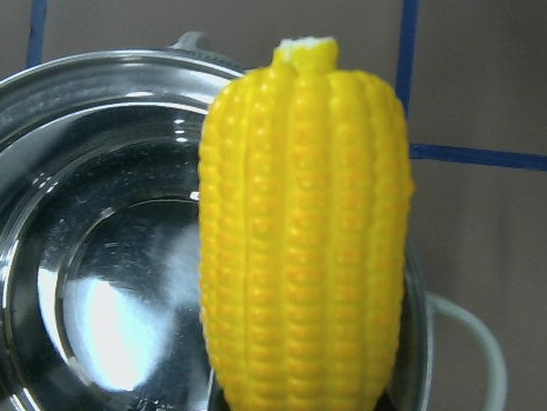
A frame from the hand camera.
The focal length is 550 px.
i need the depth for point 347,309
4.7 inches.

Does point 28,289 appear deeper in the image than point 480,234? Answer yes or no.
No.

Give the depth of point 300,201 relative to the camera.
4.5 inches.

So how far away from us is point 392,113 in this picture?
4.7 inches.

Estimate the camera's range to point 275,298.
4.7 inches.

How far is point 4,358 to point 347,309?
9.0 inches.

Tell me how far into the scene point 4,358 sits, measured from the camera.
11.0 inches.

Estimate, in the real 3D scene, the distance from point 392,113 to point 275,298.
1.9 inches.

